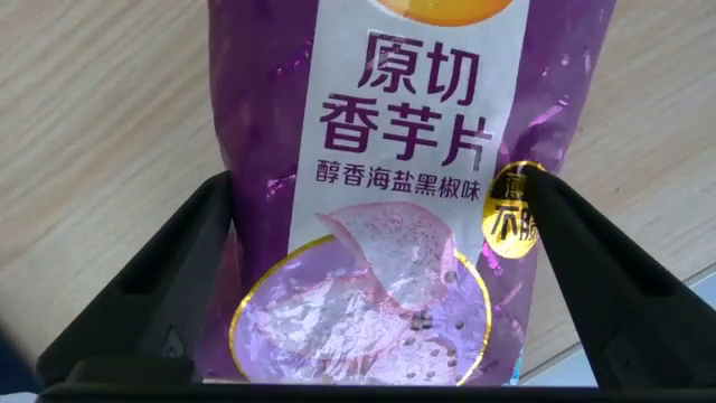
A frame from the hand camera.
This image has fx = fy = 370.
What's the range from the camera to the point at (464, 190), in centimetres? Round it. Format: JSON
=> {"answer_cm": 12}
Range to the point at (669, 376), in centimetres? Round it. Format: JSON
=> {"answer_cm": 6}
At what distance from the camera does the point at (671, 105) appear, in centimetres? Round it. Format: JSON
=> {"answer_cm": 18}
